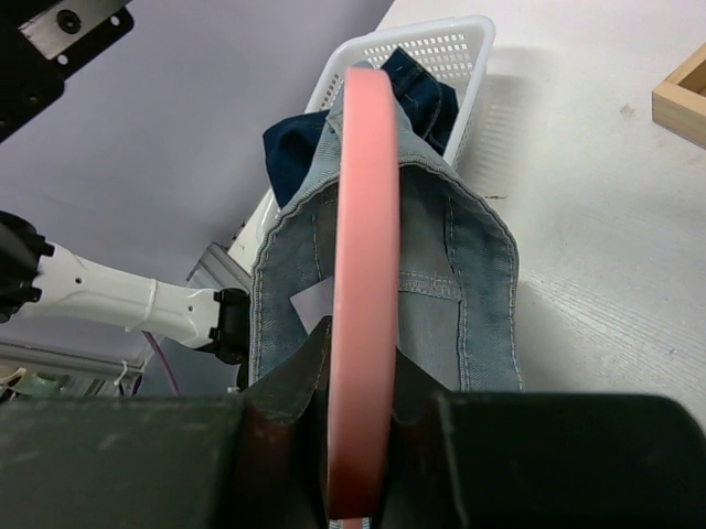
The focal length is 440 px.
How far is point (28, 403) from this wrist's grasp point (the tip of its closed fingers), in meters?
0.117

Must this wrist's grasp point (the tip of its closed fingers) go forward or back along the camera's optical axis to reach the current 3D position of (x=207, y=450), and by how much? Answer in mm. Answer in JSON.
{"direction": "back", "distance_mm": 116}

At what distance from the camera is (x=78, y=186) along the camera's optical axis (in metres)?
0.648

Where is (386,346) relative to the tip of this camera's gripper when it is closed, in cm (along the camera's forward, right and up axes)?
(-7.6, 0.9, 0.5)

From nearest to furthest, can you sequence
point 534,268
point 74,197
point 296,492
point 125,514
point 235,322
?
point 125,514 < point 296,492 < point 534,268 < point 235,322 < point 74,197

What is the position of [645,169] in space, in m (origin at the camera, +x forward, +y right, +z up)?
(0.457, 0.314, 0.100)

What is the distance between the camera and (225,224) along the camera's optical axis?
0.844m

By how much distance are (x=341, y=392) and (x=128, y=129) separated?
71.1 cm

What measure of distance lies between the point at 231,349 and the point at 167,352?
0.328 meters

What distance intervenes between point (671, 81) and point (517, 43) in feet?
0.789

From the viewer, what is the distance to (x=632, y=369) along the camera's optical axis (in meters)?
0.402

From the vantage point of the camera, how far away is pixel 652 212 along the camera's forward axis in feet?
1.442

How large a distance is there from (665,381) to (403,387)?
1.364 feet

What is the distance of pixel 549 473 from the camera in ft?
0.099

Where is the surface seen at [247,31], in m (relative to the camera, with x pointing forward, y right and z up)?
(0.704, -0.169, 0.379)

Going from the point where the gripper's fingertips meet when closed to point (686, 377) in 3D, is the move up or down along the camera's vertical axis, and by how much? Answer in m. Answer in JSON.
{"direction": "down", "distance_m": 0.082}

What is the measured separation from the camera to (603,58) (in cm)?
52.8

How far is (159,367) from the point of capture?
0.805 meters

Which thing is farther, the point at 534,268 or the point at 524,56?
the point at 524,56

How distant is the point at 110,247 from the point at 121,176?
124 mm

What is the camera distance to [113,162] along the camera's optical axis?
66.3 cm

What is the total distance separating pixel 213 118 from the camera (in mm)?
733

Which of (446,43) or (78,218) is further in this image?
(78,218)

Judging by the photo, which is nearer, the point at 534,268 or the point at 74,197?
the point at 534,268

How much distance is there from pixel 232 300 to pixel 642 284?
0.457 meters

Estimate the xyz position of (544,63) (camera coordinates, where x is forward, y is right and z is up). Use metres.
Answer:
(0.573, 0.258, 0.266)

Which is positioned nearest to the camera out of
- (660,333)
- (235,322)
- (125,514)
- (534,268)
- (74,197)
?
(125,514)
